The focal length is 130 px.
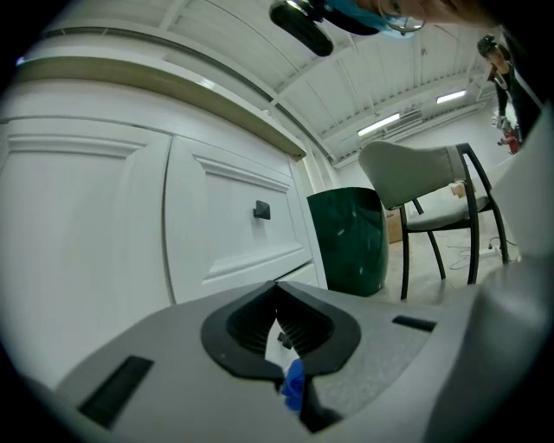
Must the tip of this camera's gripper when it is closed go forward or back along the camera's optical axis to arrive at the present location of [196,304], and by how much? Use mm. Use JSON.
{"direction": "back", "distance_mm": 45}

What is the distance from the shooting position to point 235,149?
216 millimetres

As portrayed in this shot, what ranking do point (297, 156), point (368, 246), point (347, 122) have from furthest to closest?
point (347, 122) → point (368, 246) → point (297, 156)

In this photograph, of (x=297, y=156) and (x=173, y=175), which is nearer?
(x=173, y=175)

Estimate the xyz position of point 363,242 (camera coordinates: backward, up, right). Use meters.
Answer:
(-0.617, -0.129, 0.481)

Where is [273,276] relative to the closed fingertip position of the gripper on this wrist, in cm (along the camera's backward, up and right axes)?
(-8.9, -3.9, -0.9)

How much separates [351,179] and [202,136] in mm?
4204

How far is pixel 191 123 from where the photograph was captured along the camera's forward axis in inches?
6.30

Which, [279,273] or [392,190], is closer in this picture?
[279,273]

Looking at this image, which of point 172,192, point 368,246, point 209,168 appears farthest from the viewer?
point 368,246

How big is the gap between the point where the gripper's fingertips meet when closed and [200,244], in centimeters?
9.8

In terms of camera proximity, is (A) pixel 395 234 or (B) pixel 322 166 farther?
(B) pixel 322 166

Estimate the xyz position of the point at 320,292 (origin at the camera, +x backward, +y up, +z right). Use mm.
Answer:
(-82, -52, 32)

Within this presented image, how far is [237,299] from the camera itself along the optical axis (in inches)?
2.93

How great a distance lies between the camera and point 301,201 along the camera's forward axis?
0.35 m

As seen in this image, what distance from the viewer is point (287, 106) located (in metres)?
1.84

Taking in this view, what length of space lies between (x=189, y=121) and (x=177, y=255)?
201 mm

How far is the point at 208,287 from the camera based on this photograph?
0.12 meters

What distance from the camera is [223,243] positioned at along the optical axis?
16.1 centimetres

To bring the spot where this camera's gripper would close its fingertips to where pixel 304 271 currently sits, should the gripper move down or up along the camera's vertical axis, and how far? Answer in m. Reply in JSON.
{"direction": "down", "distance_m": 0.060}

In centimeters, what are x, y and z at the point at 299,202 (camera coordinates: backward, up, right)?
(-34.1, 4.2, 6.7)

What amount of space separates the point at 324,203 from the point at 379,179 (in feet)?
0.91

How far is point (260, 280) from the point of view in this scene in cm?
17.9

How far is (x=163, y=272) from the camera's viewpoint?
0.320 feet

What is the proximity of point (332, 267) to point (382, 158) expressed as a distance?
0.58 m

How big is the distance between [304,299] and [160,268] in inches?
5.10

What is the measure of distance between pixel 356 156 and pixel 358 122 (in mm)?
1189
